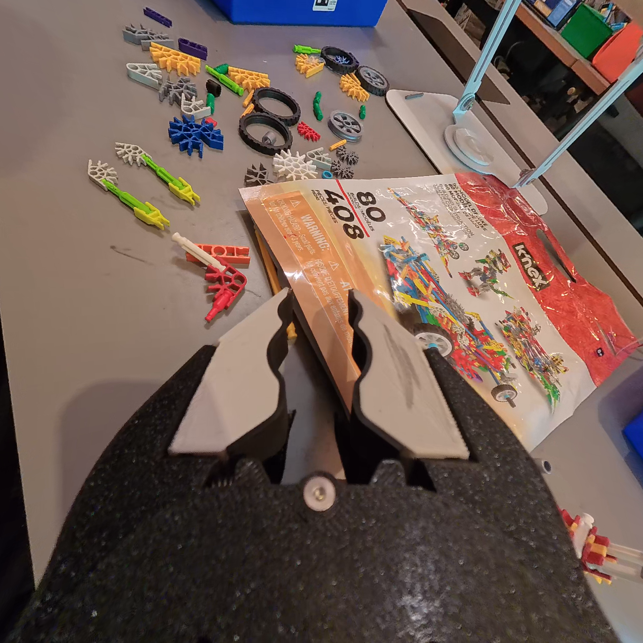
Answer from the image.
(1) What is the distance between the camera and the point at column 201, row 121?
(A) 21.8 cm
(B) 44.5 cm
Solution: (A)
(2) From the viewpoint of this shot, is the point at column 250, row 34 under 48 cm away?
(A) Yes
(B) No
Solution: (A)
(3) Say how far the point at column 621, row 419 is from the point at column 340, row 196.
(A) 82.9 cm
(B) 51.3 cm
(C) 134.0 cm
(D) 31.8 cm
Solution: (D)
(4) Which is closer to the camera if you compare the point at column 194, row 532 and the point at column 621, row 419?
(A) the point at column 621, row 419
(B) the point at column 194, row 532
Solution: (B)
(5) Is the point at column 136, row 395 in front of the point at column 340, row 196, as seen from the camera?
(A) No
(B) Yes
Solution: (B)
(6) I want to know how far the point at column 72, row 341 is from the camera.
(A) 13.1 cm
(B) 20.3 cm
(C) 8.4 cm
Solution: (A)
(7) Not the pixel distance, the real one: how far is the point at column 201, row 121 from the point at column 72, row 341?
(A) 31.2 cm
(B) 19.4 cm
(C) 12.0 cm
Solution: (B)
